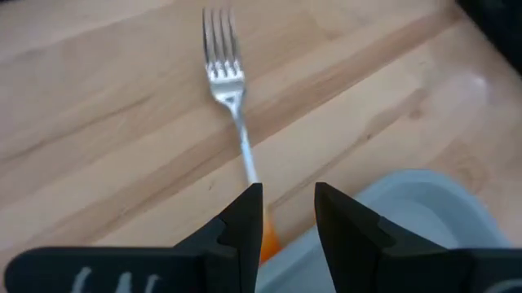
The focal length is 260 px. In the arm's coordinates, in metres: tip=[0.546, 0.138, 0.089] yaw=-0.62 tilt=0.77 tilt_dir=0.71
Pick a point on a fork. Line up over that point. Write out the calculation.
Fork: pixel (228, 89)
Spot straight below the gripper: (249, 217)
Offset right in the picture ≈ -0.021 m
Offset up in the picture ≈ 0.102 m
Picture right, in the arm's axes = (cos(yaw), sin(yaw)) = (cos(-0.62), sin(-0.62)) = (0.814, -0.581)
Picture up, in the arm's axes = (-sin(yaw), cos(yaw)) = (0.581, 0.814)
Move = offset right × picture right + offset up × picture up = -0.021 × (0.814, -0.581) + 0.102 × (0.581, 0.814) = (0.042, 0.095) m
New position = tip + move = (0.546, 0.138) + (0.042, 0.095) = (0.588, 0.233) m
Length of the move = √(0.042² + 0.095²) = 0.104 m
Lined up already (within 0.02 m)? 0.104 ≥ 0.02, so no
